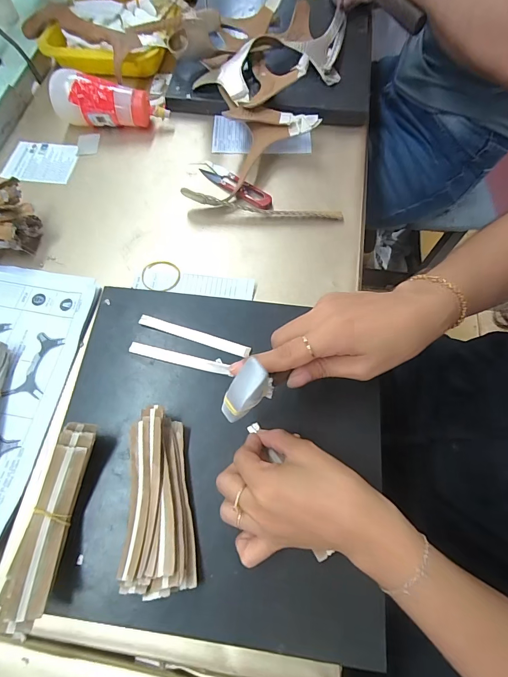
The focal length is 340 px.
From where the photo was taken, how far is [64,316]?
1.299 ft

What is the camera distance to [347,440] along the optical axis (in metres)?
0.331

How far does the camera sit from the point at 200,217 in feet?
1.488

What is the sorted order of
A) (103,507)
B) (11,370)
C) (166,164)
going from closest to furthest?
(103,507)
(11,370)
(166,164)

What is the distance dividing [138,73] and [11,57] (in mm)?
189

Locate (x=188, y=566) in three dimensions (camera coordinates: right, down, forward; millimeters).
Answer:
(-52, 183, 275)

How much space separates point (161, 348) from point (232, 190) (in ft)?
0.813

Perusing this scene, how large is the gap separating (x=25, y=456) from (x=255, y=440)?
0.752 feet

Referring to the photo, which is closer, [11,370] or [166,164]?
[11,370]

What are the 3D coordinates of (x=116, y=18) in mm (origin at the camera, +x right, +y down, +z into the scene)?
(-235, -548, 586)

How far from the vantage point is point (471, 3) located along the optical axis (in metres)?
0.391

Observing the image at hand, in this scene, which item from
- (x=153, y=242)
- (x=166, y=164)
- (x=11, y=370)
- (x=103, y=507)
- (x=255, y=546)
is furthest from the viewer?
(x=166, y=164)

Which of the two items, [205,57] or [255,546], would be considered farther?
[205,57]

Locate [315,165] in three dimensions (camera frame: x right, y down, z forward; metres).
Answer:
(0.089, -0.248, 0.492)

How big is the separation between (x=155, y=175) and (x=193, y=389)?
319 mm

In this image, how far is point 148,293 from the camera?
384 millimetres

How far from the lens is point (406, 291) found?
0.907ft

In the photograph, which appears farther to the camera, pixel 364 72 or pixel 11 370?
pixel 364 72

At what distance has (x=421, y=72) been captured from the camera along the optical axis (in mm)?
566

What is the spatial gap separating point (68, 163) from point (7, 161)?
0.085m

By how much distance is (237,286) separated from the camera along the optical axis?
0.408 meters

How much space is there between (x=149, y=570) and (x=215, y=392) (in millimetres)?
153

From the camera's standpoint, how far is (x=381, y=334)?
0.250 metres
